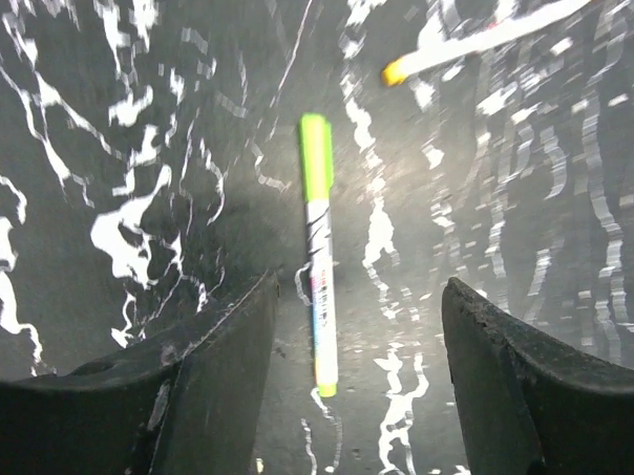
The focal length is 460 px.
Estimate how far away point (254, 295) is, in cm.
12.2
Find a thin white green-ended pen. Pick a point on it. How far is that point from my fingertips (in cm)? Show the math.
Where the fingertips would meet: at (357, 284), depth ≈ 14.9 cm
Thin white green-ended pen: at (314, 124), depth ≈ 22.2 cm
Forward = object depth - fingertip depth = 22.2 - 14.9 = 7.3 cm
Right of the fingertips ≈ -2.2 cm
Down from the fingertips ≈ -6.9 cm
Total distance = √(forward² + right² + down²) = √(7.3² + (-2.2)² + (-6.9)²) = 10.3 cm
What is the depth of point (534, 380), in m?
0.067
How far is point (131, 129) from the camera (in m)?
0.214
